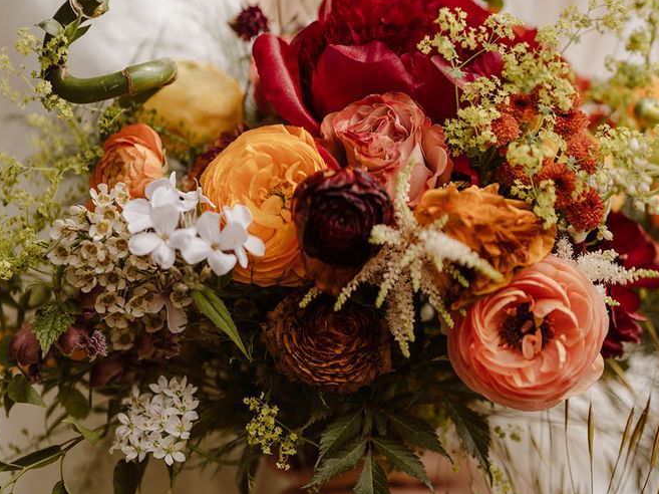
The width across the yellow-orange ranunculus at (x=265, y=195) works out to 0.068 m.
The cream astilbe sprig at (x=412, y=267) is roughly 0.054 m across.
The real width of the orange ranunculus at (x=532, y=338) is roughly 0.069 m.
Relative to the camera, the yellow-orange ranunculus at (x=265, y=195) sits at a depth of 0.488 m.
